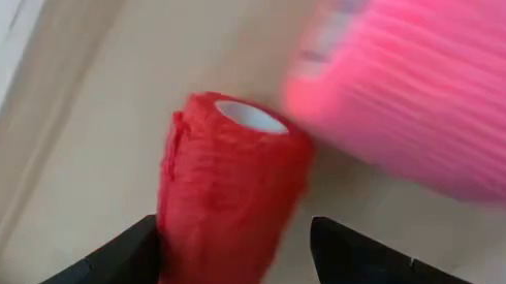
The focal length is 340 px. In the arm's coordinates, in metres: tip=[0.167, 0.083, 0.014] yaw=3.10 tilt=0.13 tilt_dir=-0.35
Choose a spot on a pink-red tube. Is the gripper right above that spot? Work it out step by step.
Pink-red tube: at (225, 211)
Spot straight below the gripper: (238, 231)
Error right in the picture ≈ -0.003 m
Error up in the picture ≈ 0.014 m
Picture right, in the arm's axes = (cos(yaw), sin(yaw)) = (cos(3.10), sin(3.10)) = (-0.999, 0.042)
Picture up, in the arm's axes = (-sin(yaw), cos(yaw)) = (-0.042, -0.999)
Move = error right × picture right + error up × picture up = -0.003 × (-0.999, 0.042) + 0.014 × (-0.042, -0.999) = (0.002, -0.014) m
Goal = tip + move = (0.167, 0.083) + (0.002, -0.014) = (0.169, 0.069) m
Distance to move = √(0.002² + (-0.014)²) = 0.014 m
Lined up (within 0.02 m)? 0.014 < 0.02, so yes
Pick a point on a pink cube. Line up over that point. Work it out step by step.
Pink cube: at (433, 87)
Spot straight below the gripper: (238, 231)
Error right in the picture ≈ 0.039 m
Error up in the picture ≈ 0.047 m
Picture right, in the arm's axes = (cos(yaw), sin(yaw)) = (cos(3.10), sin(3.10)) = (-0.999, 0.042)
Picture up, in the arm's axes = (-sin(yaw), cos(yaw)) = (-0.042, -0.999)
Move = error right × picture right + error up × picture up = 0.039 × (-0.999, 0.042) + 0.047 × (-0.042, -0.999) = (-0.041, -0.045) m
Goal = tip + move = (0.167, 0.083) + (-0.041, -0.045) = (0.126, 0.038) m
Distance to move = √((-0.041)² + (-0.045)²) = 0.061 m
Lined up before moving (within 0.02 m)? 0.061 ≥ 0.02, so no
